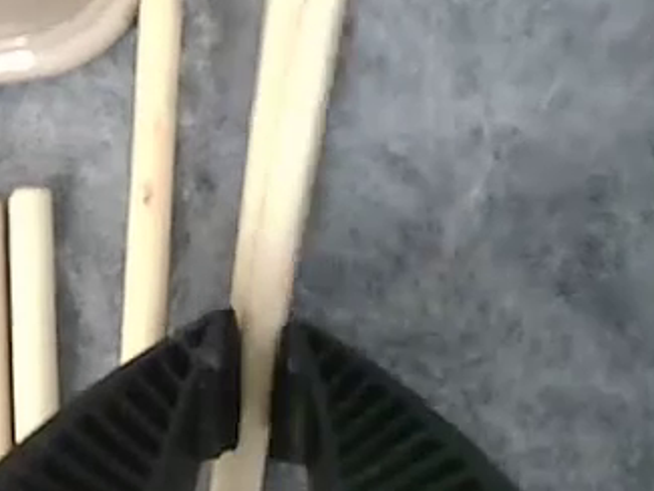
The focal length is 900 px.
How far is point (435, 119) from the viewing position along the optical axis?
13.7 centimetres

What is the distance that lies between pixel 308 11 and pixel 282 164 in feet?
0.08

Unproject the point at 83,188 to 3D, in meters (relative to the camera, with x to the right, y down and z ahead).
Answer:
(-0.038, -0.009, 0.142)

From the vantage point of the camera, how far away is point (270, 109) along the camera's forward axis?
13.8 cm

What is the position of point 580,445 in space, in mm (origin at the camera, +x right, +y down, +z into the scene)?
(37, 29, 134)

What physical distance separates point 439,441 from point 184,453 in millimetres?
31

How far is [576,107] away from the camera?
0.443 ft

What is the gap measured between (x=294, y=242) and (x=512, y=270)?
0.03m

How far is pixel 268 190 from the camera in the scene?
5.35 inches

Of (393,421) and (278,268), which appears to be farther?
(278,268)

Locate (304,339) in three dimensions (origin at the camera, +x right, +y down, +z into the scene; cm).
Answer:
(-0.3, 1.3, 12.7)

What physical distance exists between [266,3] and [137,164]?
3.2 centimetres

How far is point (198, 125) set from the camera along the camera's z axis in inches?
5.54

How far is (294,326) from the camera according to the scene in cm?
13.2

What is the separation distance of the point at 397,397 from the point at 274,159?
1.65 inches

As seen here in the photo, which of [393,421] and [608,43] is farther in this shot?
[608,43]

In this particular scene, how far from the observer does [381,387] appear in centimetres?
11.5

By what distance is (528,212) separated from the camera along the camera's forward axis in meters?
0.14

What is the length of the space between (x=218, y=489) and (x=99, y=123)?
2.33 inches

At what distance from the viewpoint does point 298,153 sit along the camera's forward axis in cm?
13.5

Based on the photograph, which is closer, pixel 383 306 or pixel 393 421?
pixel 393 421
